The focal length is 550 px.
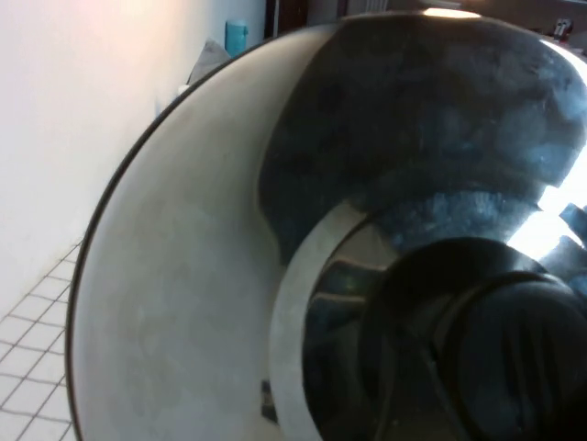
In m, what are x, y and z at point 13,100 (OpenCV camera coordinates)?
(-0.337, -0.146, 0.663)

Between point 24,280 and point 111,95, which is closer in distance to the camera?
point 24,280

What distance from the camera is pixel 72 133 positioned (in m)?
0.833

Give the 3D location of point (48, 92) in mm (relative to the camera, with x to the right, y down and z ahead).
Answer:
(-336, -178, 755)

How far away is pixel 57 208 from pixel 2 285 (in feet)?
0.463

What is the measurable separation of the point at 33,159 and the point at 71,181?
11.6 centimetres

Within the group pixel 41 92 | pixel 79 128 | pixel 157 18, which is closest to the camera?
pixel 41 92

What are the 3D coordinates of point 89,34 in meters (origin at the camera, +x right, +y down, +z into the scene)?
(-0.313, -0.287, 0.844)

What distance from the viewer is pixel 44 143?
0.746 meters

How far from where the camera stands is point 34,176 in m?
0.730

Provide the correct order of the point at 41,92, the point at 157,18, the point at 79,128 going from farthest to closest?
the point at 157,18
the point at 79,128
the point at 41,92

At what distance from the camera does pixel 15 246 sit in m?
0.706

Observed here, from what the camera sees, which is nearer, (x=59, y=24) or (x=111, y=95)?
(x=59, y=24)

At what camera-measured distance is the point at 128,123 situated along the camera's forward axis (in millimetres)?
1048

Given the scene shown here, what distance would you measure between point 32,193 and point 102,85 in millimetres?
264

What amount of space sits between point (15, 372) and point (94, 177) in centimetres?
36.1

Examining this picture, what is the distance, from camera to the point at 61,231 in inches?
32.48

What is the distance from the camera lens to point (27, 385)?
2.150 feet

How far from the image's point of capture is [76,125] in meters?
0.843

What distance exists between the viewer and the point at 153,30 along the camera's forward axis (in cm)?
110.5

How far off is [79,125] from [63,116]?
49mm

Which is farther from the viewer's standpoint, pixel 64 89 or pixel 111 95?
pixel 111 95

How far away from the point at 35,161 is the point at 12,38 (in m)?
0.156
